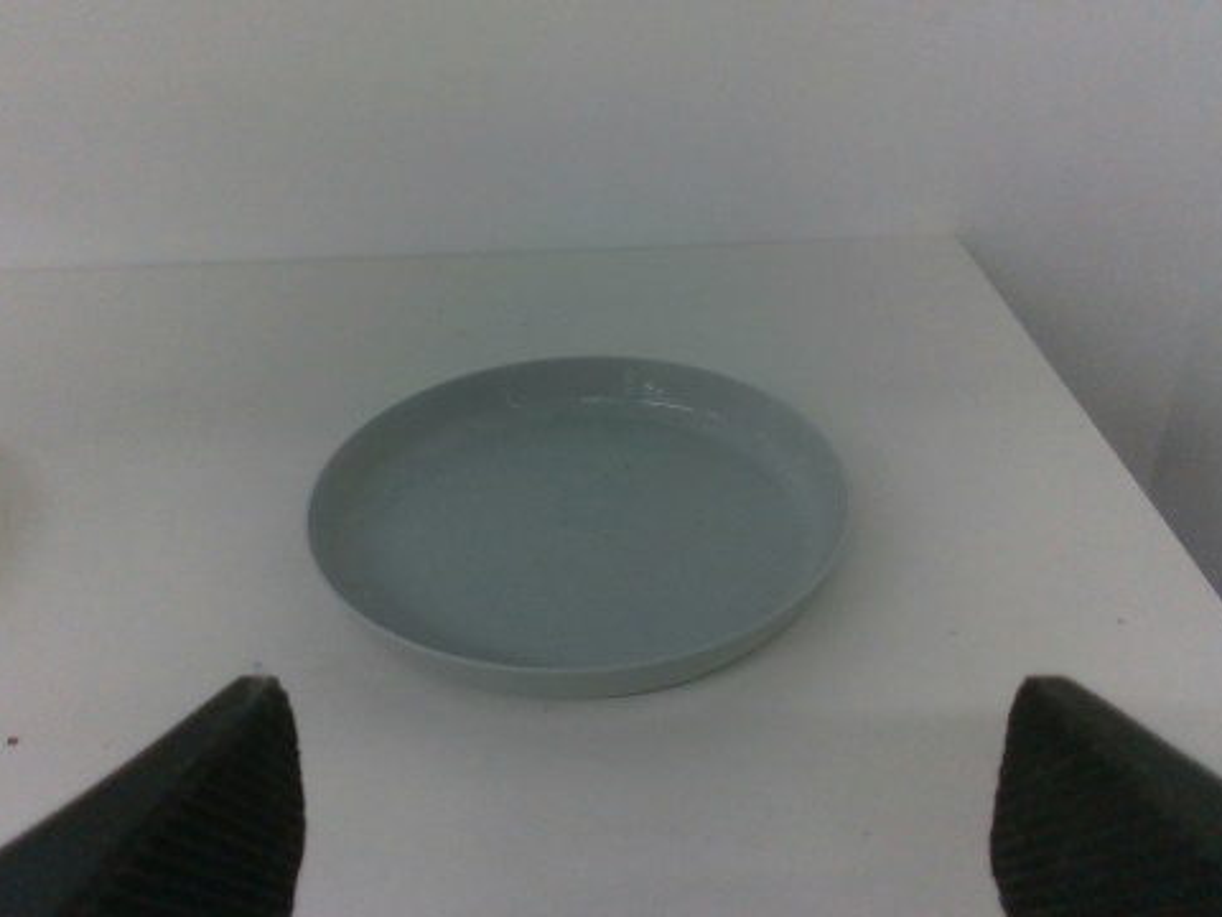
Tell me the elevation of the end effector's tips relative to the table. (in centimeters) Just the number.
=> 15.4
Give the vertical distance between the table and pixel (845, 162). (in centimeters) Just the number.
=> 4.2
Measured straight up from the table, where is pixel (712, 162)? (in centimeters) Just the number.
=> 4.4
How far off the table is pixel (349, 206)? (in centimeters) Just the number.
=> 2.6
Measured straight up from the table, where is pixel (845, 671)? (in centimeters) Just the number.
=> 0.0
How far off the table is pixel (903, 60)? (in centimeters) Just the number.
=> 9.3
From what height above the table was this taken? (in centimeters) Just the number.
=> 24.5
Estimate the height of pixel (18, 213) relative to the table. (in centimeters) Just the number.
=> 2.7
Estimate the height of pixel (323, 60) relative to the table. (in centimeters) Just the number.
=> 10.1
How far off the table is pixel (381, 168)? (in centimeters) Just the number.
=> 4.6
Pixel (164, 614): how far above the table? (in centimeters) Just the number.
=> 0.0
